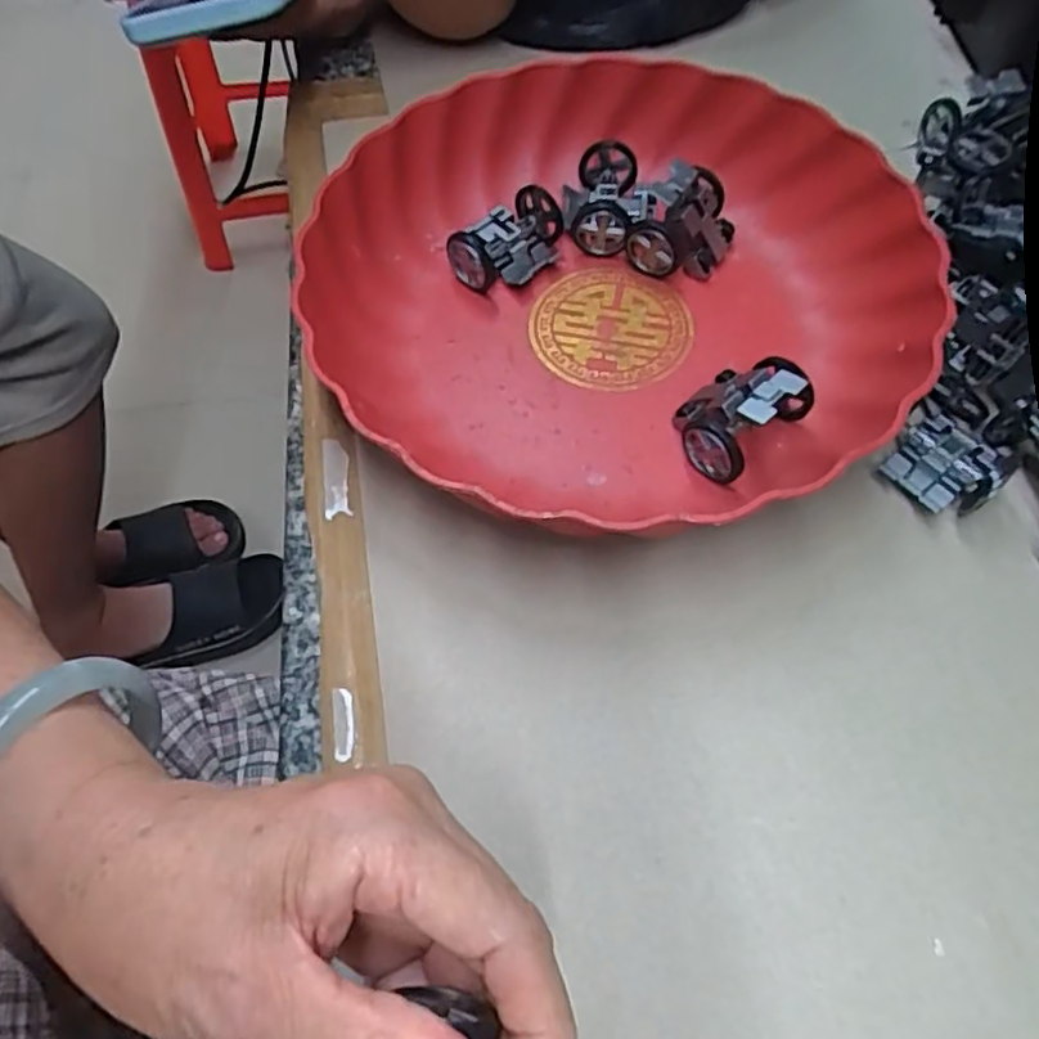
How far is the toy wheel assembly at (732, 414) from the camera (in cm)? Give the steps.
Endpoints: (689, 463), (796, 364)
Physical span ≈ 5.7 cm
Apparent span = √((796 - 689)² + (463 - 364)²) = 146 px
Focal length ≈ 800 px
Distance = focal length × physical span / apparent span = 800 × 5.7 / 146 = 31.2 cm
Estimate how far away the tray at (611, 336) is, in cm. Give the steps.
Endpoints: (291, 299), (952, 299)
Physical span ≈ 27.8 cm
Apparent span = 952 - 291 = 661 px
Distance = focal length × physical span / apparent span = 800 × 27.8 / 661 = 33.6 cm
